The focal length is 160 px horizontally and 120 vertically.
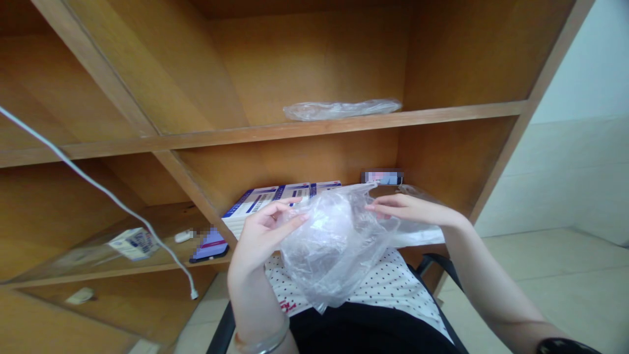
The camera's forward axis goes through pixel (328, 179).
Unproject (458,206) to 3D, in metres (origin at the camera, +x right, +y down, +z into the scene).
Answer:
(0.317, 0.087, 0.389)

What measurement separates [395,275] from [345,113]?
52.4 cm

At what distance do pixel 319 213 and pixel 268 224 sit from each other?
7.8 cm

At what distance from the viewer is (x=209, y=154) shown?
0.978 feet

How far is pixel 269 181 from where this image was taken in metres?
0.624

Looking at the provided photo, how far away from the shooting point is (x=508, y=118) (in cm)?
25.4

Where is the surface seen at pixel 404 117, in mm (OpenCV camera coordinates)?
(107, -115, 225)

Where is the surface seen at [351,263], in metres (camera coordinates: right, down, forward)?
(0.038, 0.179, 0.257)

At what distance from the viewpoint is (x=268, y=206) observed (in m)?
0.224

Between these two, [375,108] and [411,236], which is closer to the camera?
[375,108]

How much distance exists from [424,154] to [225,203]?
553 mm

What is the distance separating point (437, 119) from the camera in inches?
9.16

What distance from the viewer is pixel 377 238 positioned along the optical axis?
301mm

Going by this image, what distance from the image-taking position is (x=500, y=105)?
226mm

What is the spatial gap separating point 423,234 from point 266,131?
1.373 ft

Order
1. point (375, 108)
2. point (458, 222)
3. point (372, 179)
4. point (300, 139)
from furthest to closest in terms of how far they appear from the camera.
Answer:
point (372, 179) → point (300, 139) → point (375, 108) → point (458, 222)

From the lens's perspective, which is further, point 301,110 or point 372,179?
point 372,179

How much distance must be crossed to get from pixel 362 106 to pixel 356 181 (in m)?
0.439

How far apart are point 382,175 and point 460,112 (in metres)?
0.441

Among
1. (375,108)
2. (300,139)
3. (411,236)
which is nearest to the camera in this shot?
(375,108)

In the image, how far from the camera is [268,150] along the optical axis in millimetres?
597

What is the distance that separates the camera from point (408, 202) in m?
0.255

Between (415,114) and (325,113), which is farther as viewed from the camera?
(325,113)
